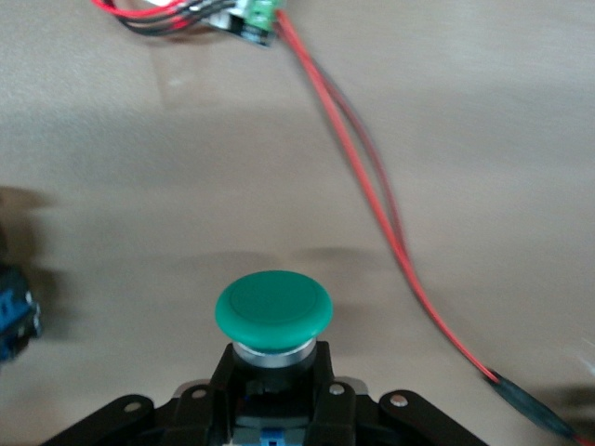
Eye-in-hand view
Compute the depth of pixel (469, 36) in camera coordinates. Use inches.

approx. 5.3in

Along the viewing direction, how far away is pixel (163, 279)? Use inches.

approx. 6.6in

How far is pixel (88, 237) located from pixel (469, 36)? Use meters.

approx. 0.179m

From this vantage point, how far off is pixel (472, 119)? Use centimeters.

approx. 14.4cm

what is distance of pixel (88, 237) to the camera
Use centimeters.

approx. 16.2cm

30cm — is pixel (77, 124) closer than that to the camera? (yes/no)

yes

